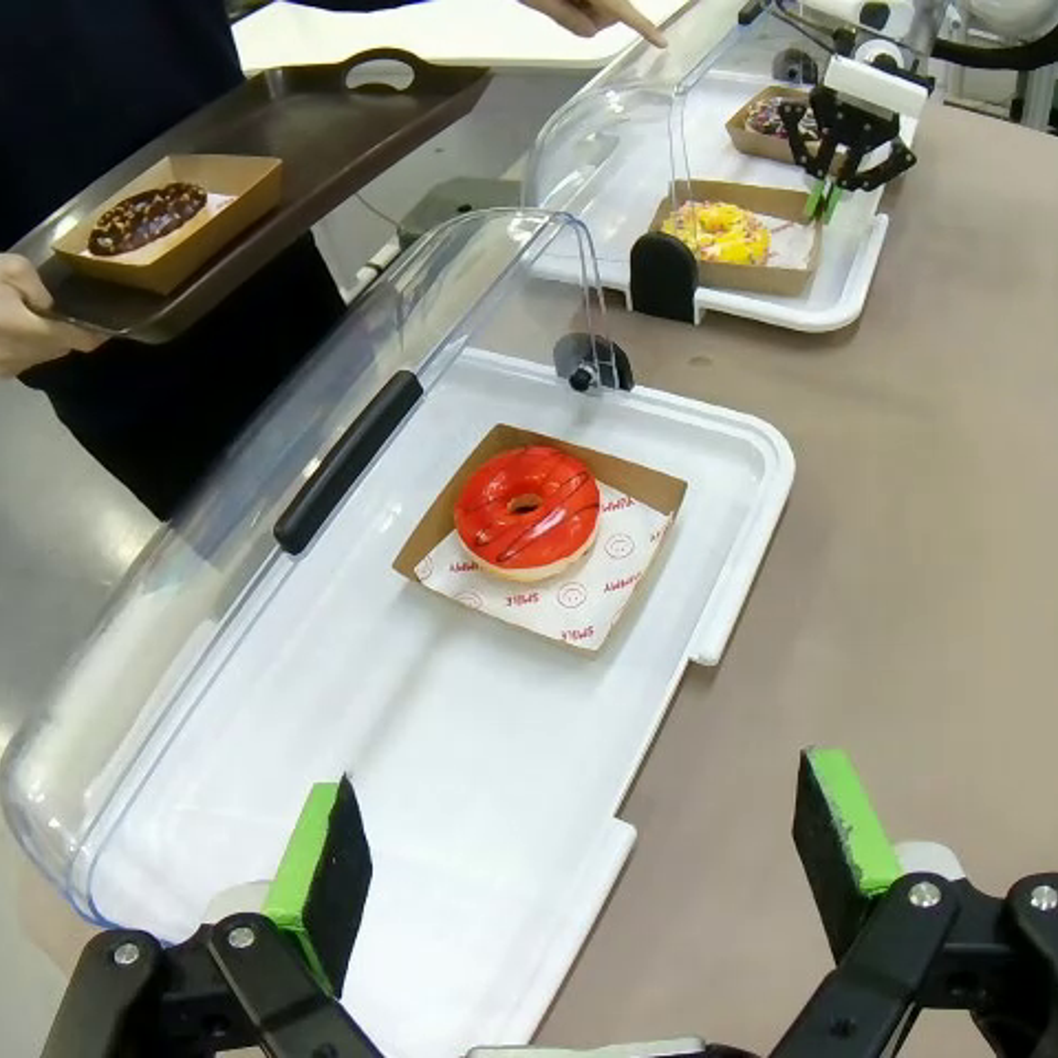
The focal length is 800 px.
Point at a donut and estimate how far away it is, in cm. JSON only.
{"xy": [527, 508], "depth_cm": 49.5}
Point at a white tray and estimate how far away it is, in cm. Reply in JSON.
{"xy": [488, 743], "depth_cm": 44.0}
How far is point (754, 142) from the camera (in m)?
0.74
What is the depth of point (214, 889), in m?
0.41
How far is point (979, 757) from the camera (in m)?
0.40
